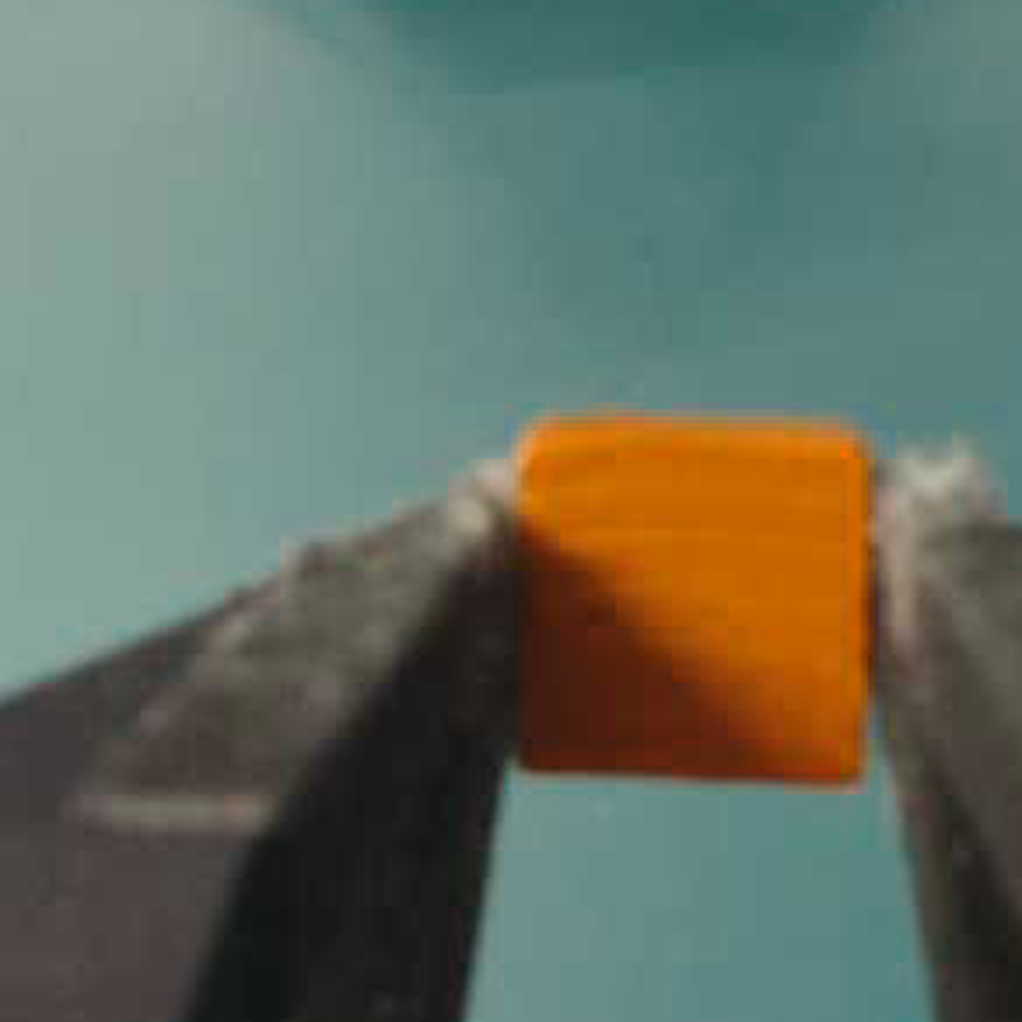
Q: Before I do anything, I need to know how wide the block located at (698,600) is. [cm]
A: About 2.2cm
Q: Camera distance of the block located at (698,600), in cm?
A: About 14.7cm
